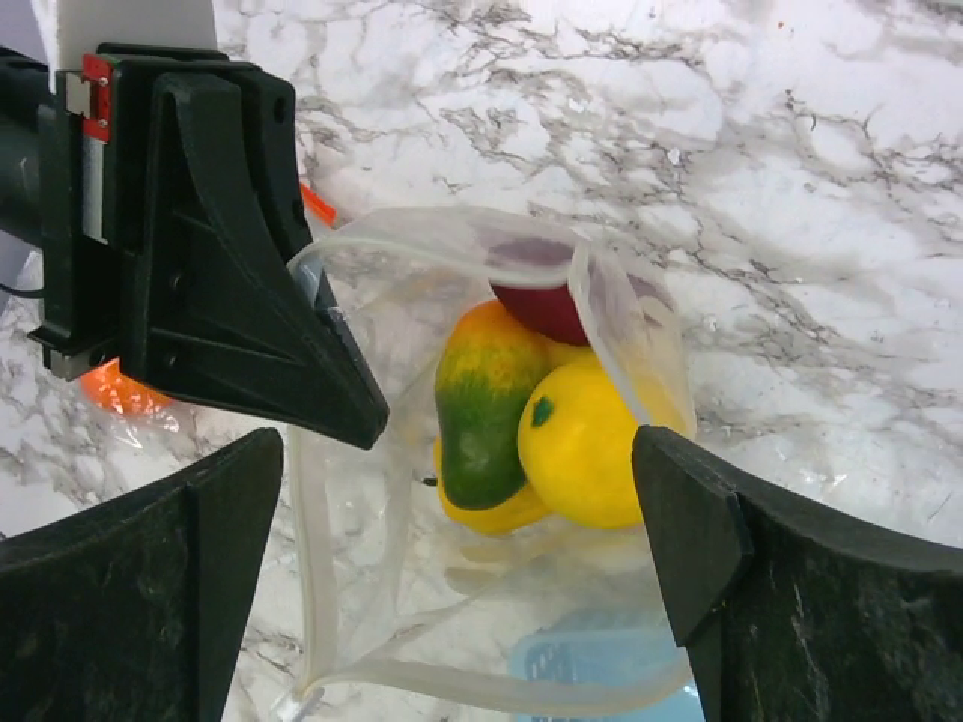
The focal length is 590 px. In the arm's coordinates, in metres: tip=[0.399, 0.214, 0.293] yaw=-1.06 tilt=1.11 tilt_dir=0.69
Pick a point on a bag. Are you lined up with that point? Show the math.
Bag: at (423, 605)
Where the gripper would land if lowered vertically: (554, 454)
Offset right in the picture ≈ -0.135 m
Offset up in the picture ≈ -0.101 m
Picture right, in the arm's axes = (cos(yaw), sin(yaw)) = (cos(-1.06), sin(-1.06)) = (0.489, -0.872)
Picture up, in the arm's axes = (-sin(yaw), cos(yaw)) = (0.872, 0.489)
Move = offset right × picture right + offset up × picture up = -0.135 × (0.489, -0.872) + (-0.101) × (0.872, 0.489) = (-0.154, 0.068) m
New position = tip + move = (0.399, 0.214) + (-0.154, 0.068) = (0.245, 0.282) m
Length of the move = √((-0.154)² + 0.068²) = 0.168 m
Lined up (within 0.02 m)? 0.168 ≥ 0.02, so no
